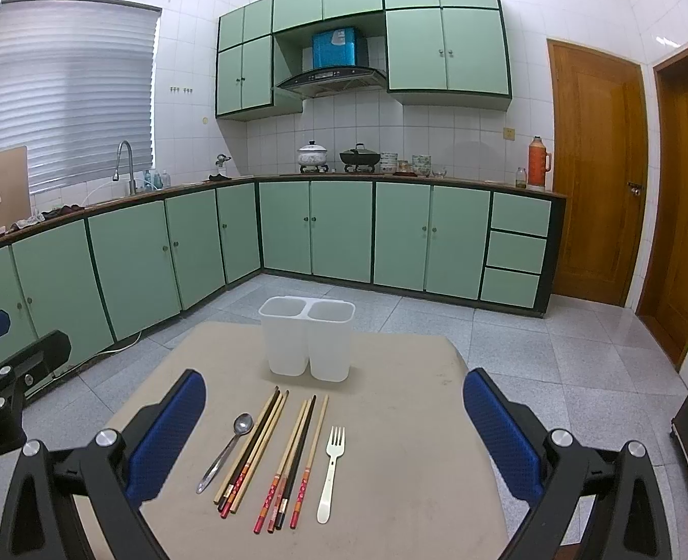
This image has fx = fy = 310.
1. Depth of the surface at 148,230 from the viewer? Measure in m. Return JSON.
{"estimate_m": 1.4}
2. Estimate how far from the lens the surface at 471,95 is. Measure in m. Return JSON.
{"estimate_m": 1.5}
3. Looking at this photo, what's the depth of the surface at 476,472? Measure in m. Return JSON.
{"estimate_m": 0.3}
